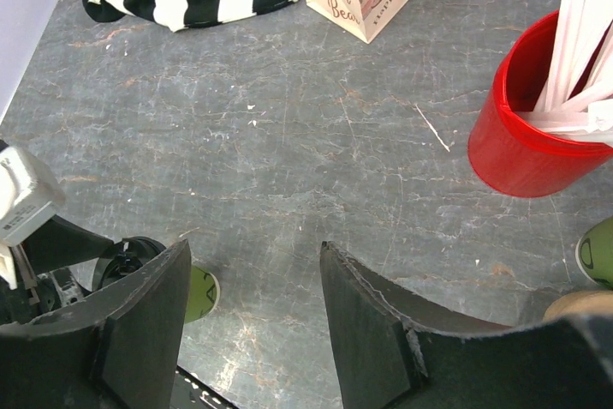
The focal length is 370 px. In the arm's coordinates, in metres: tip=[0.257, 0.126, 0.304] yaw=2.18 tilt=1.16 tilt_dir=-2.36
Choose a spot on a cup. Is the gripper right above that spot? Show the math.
Cup: at (599, 256)
Going straight down, the gripper lands at: (350, 280)
Error right in the picture ≈ 0.203 m
Error up in the picture ≈ 0.013 m
Picture right, in the arm's axes = (cos(yaw), sin(yaw)) = (cos(2.18), sin(2.18)) = (-0.572, 0.820)
Picture up, in the arm's axes = (-sin(yaw), cos(yaw)) = (-0.820, -0.572)
Move = error right × picture right + error up × picture up = 0.203 × (-0.572, 0.820) + 0.013 × (-0.820, -0.572) = (-0.127, 0.159) m
New position = tip + move = (0.257, 0.126) + (-0.127, 0.159) = (0.130, 0.285) m
Distance to move = √((-0.127)² + 0.159²) = 0.203 m
Lined up (within 0.02 m)? 0.203 ≥ 0.02, so no
